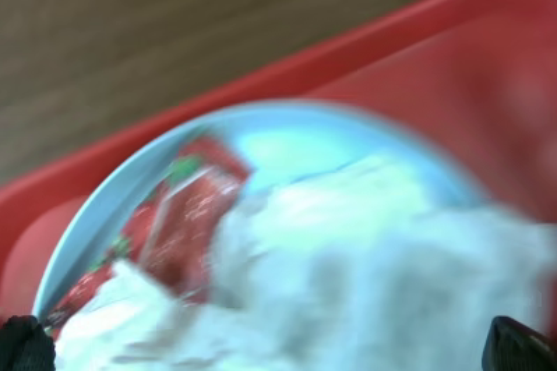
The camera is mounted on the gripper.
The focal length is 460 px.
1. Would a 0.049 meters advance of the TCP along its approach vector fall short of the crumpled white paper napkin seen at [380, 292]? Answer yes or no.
yes
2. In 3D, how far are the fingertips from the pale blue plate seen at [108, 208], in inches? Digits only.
3.8
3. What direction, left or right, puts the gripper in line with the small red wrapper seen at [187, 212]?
left
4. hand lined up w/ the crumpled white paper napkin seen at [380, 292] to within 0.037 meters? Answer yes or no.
no
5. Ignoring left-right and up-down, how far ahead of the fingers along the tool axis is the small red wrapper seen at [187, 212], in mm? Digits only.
79
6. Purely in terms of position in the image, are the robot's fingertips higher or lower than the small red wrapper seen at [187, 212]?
lower
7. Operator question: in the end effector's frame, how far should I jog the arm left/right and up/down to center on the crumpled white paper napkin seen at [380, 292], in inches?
right: 1.7; down: 1.6
